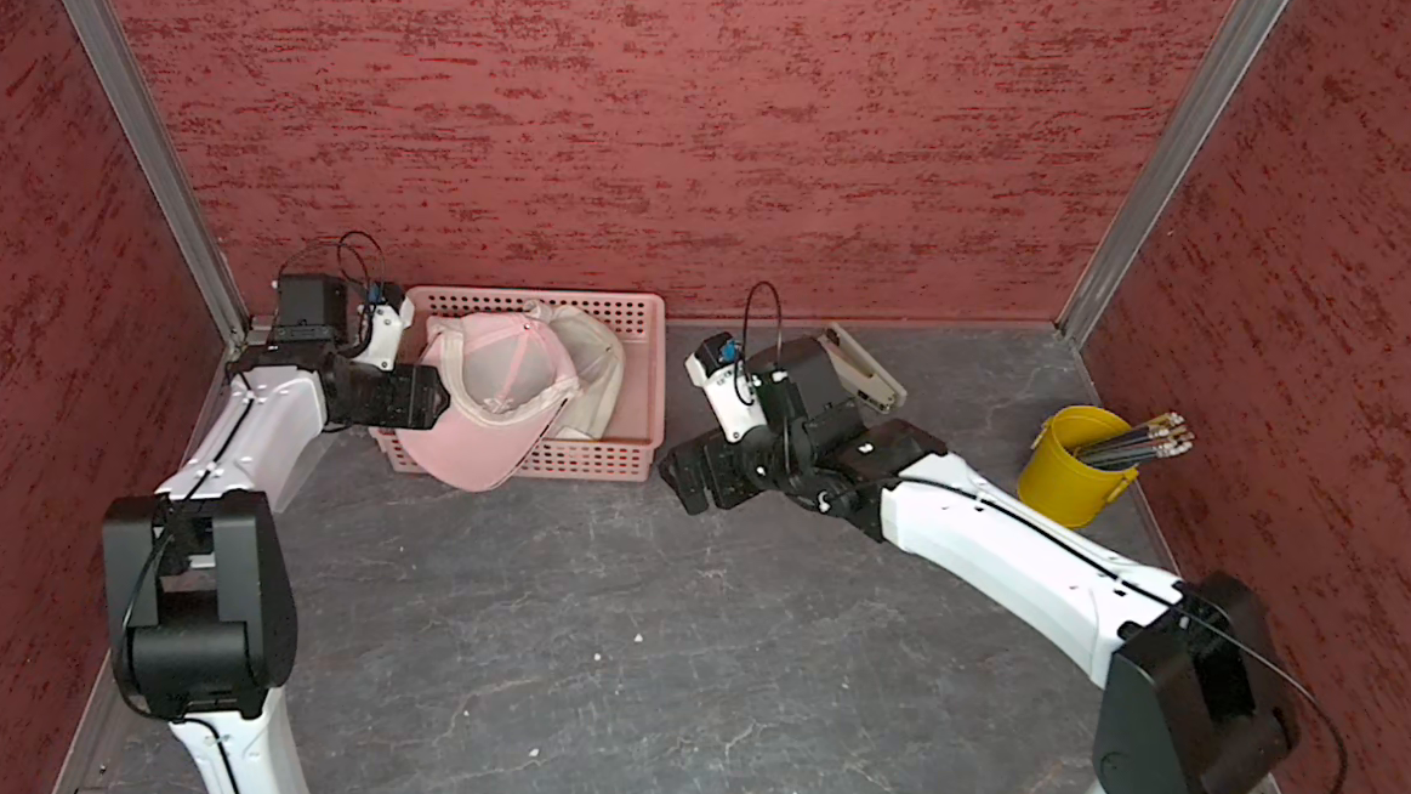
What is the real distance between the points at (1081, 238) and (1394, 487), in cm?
50.0
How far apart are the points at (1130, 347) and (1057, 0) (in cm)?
46.8
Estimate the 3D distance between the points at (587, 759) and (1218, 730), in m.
0.558
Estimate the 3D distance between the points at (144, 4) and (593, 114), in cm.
48.5
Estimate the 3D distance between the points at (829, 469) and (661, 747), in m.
0.389
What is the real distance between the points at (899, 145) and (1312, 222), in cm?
41.6
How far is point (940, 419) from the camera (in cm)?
114.2
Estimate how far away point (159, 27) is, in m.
0.938
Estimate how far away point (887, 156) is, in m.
1.064
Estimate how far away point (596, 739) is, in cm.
87.4
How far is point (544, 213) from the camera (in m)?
1.125
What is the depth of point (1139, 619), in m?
0.477
